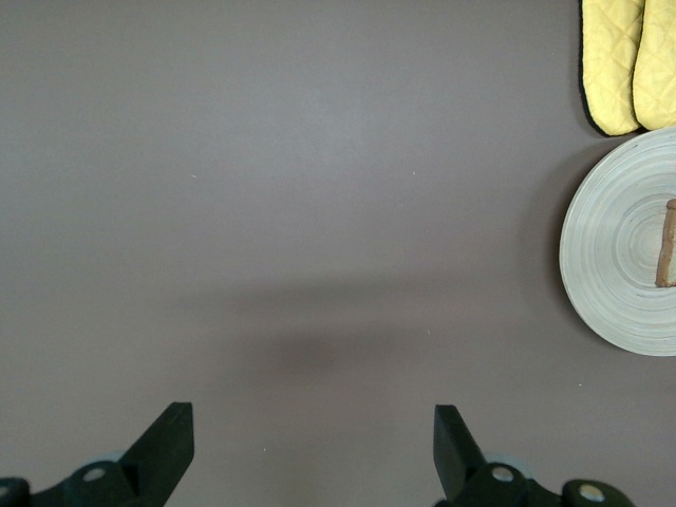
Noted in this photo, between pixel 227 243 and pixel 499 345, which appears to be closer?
pixel 227 243

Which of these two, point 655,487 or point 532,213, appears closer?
point 532,213

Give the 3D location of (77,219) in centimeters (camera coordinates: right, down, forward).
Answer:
(-33.8, -5.0, 52.1)

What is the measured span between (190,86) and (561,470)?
2.428ft

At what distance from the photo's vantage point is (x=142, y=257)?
53.1 centimetres

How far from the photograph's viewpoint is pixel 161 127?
0.508m

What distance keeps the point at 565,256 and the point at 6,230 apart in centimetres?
72.1

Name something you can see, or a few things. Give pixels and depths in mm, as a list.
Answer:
- table [317, 157]: 520 mm

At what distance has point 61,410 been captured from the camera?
558 millimetres

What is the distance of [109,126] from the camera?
50.6cm

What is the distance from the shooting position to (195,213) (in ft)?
1.721

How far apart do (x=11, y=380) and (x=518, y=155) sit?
74.1cm

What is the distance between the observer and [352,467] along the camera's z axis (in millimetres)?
586

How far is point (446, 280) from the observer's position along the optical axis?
551 millimetres

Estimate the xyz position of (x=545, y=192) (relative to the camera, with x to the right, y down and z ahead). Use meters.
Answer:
(0.271, -0.087, 0.539)

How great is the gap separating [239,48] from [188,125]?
0.371 feet

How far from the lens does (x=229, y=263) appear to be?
535 millimetres

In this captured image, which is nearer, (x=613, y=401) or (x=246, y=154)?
(x=246, y=154)
